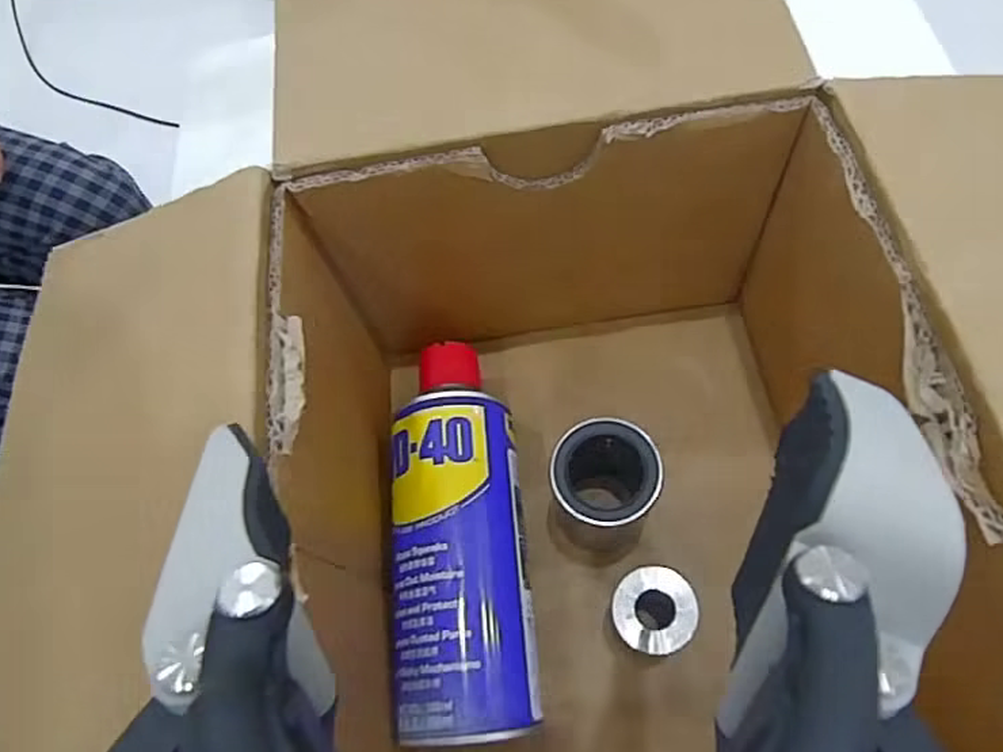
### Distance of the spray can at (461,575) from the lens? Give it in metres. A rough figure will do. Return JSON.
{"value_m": 0.28}

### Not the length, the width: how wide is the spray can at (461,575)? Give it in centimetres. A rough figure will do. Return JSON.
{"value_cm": 6}

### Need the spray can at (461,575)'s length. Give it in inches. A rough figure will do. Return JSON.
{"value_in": 7}

